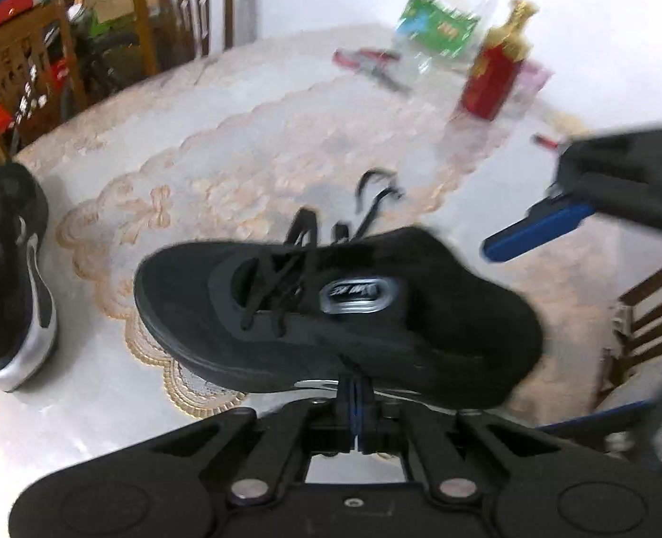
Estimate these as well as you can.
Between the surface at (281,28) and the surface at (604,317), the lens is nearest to the surface at (604,317).
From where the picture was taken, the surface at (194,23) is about 956 mm away.
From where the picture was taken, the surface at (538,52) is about 664 mm away.
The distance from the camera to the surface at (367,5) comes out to 871 mm.
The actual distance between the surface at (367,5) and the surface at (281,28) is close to 376 mm.
